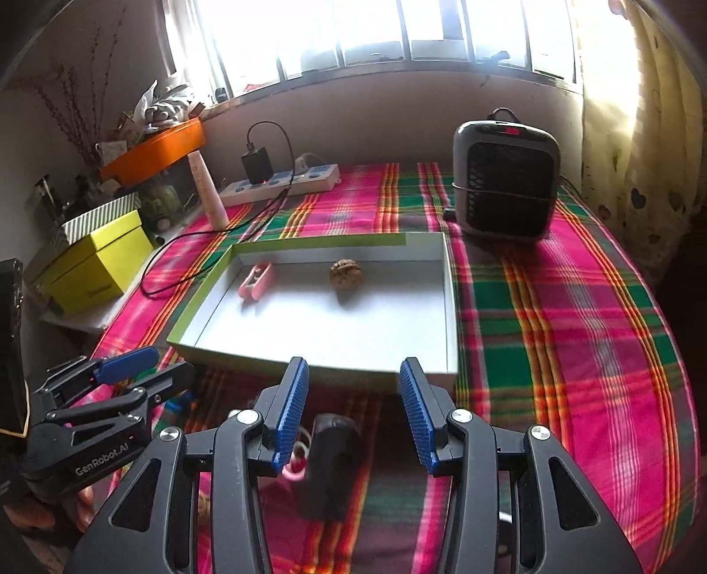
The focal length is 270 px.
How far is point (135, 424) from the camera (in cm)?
8.3
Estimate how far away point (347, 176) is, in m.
0.483
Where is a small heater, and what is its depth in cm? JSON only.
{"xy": [507, 166], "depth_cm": 21.2}
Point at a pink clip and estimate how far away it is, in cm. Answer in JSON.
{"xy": [259, 280], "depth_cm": 27.1}
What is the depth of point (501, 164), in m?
0.213
